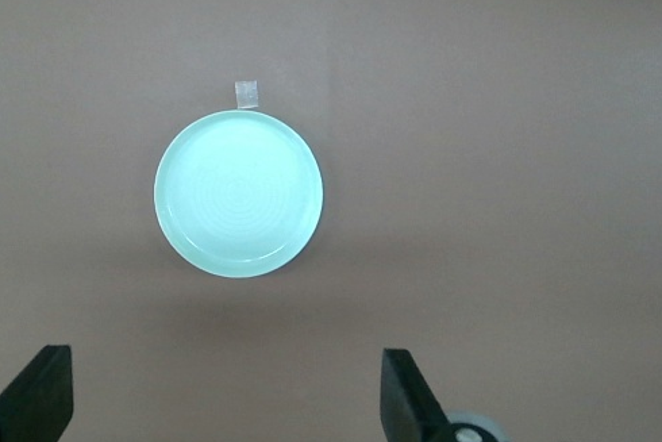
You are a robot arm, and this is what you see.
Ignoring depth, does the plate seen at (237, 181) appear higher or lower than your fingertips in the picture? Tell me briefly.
The plate seen at (237, 181) is higher in the picture.
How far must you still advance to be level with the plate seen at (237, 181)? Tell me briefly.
The approach-axis offset between the TCP and the plate seen at (237, 181) is 43.1 cm.
